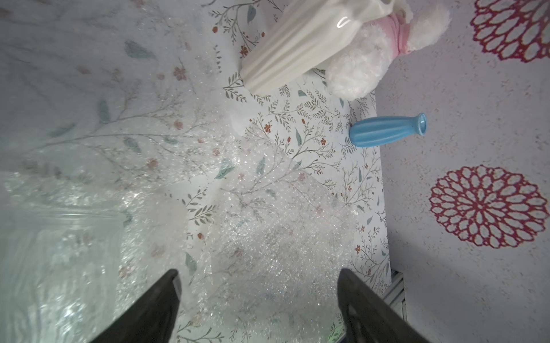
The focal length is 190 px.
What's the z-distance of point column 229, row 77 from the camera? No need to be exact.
Point column 229, row 77 sits about 27 cm away.
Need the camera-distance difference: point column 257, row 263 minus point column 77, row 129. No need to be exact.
Point column 257, row 263 is farther by 10 cm.
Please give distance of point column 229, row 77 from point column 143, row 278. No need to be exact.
Around 25 cm, point to point.
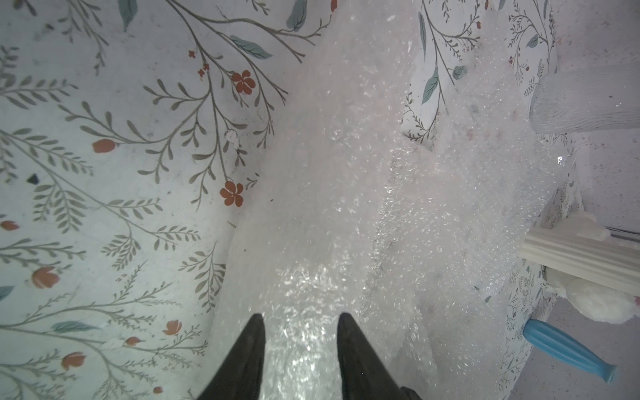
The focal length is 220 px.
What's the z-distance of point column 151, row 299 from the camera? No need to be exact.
Point column 151, row 299 sits about 16 cm away.
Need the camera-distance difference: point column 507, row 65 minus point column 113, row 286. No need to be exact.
Point column 507, row 65 is farther by 14 cm.
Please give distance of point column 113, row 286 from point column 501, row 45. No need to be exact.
Around 45 cm, point to point.
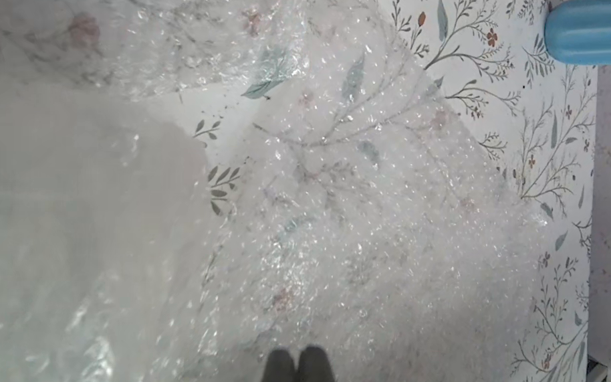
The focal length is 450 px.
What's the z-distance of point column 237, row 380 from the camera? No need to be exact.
Point column 237, row 380 sits about 23 cm away.
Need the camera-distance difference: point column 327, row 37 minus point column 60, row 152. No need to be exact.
Point column 327, row 37 is farther by 7 cm.
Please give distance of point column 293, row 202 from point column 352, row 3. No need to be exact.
Around 11 cm, point to point.
